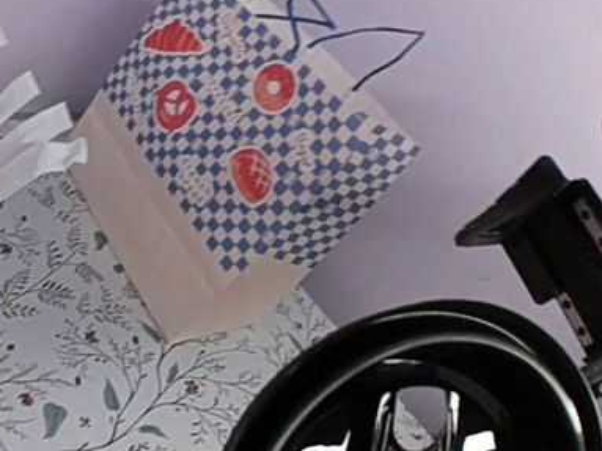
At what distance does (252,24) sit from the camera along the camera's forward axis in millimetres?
473

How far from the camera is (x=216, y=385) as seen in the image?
1.652 ft

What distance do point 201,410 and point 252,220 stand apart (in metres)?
0.183

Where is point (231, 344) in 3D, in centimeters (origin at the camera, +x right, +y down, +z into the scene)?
(-7.3, 13.0, 56.7)

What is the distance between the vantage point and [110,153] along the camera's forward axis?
544mm

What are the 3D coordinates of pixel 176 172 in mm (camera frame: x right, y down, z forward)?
(-117, -51, 496)

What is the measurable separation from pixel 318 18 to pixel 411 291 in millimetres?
420

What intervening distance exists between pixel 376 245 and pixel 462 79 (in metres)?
0.262

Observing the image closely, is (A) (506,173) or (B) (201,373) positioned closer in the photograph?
(B) (201,373)

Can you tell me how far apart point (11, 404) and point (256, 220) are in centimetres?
24.9

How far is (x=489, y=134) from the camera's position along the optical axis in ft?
2.220

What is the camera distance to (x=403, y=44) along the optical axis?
71.0cm

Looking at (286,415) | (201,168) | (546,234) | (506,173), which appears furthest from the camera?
(506,173)

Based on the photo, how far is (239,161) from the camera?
466 millimetres

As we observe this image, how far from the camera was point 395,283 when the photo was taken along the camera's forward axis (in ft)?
2.488

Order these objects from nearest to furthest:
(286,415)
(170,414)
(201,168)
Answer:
(286,415), (170,414), (201,168)

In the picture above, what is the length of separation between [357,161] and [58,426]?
12.16 inches

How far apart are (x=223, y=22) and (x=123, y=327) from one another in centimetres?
30.6

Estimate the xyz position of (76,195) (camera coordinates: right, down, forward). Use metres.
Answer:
(-0.249, -0.033, 0.559)

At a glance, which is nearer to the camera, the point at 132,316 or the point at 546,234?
the point at 546,234

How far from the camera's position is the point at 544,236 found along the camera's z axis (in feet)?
1.018

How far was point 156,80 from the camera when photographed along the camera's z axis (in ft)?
1.682
